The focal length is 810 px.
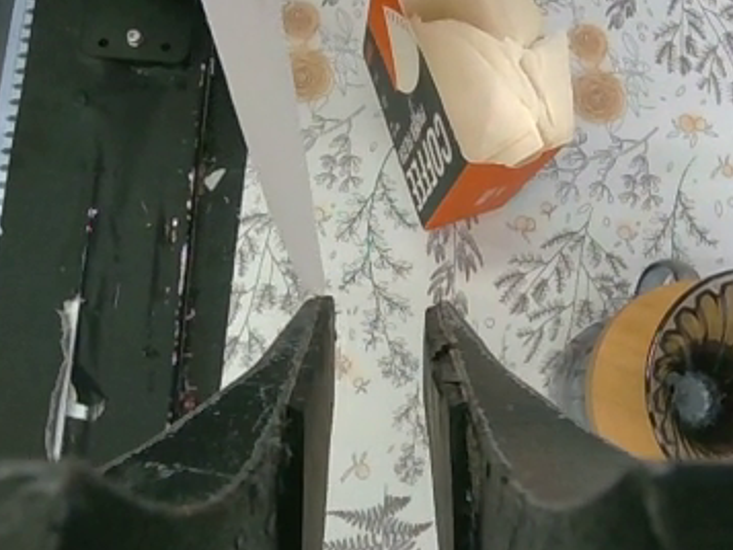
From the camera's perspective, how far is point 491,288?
512mm

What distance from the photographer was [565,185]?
52.8 cm

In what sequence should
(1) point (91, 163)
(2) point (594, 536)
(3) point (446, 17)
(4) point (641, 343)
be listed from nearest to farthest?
(2) point (594, 536) < (4) point (641, 343) < (3) point (446, 17) < (1) point (91, 163)

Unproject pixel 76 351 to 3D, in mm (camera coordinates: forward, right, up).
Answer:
(482, -171, -45)

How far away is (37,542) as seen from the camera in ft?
0.135

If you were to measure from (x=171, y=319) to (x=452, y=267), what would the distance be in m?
0.177

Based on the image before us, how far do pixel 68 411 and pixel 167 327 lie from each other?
2.86 inches

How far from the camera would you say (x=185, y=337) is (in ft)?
1.625

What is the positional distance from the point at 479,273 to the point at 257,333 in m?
0.144

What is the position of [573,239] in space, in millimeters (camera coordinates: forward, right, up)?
(522, 136, 24)

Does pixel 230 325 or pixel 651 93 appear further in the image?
pixel 651 93

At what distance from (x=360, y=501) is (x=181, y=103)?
27.2 cm

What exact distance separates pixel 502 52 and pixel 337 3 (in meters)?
0.157

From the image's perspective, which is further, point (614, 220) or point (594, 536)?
point (614, 220)

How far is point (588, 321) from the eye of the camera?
513mm

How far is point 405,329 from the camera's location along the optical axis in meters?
0.503

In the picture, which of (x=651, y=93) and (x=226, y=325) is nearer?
(x=226, y=325)

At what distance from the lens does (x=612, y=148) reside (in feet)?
1.757

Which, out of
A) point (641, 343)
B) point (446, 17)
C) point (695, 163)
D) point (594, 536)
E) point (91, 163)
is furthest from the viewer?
point (695, 163)

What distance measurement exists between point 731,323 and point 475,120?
0.158m

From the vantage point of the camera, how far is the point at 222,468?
79 millimetres

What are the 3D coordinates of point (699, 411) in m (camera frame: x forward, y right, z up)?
(0.421, 0.175, -0.071)

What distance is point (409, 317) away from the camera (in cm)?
50.5
